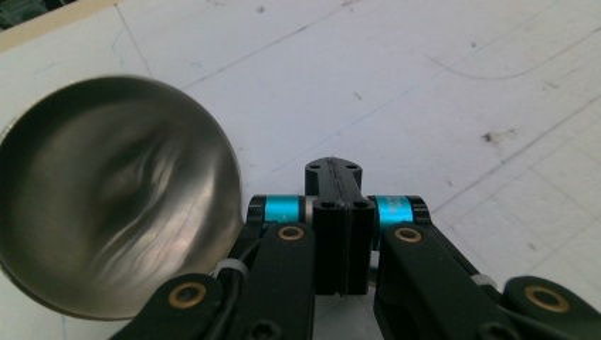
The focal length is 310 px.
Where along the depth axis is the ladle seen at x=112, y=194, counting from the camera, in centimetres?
I'd estimate 9.0 centimetres.
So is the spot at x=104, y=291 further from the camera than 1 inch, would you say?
yes
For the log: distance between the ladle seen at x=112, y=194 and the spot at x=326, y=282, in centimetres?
About 6.6 centimetres apart.
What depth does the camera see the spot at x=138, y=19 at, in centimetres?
Looks like 21.6 centimetres.
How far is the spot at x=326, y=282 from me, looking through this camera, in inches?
Depth: 3.1 inches.
